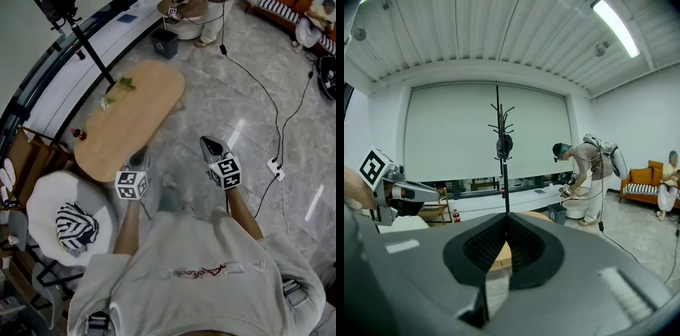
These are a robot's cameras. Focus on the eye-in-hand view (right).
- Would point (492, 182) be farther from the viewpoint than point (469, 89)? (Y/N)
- Y.
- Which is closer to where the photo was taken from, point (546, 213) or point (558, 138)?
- Measured from the camera, the closer of point (546, 213) and point (558, 138) is point (546, 213).
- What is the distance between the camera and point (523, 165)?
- The photo places point (523, 165) at a depth of 1.79 meters.
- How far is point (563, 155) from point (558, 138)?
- Measured in 3D, the distance from point (563, 155) to point (558, 138) is 0.96 meters.
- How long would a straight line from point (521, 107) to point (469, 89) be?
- The vector from point (521, 107) to point (469, 89) has a length of 1.05 meters.
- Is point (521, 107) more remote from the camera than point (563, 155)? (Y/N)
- Y.
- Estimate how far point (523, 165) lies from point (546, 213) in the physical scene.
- Straight-line distance, point (546, 213) to point (523, 165): 0.98 meters.
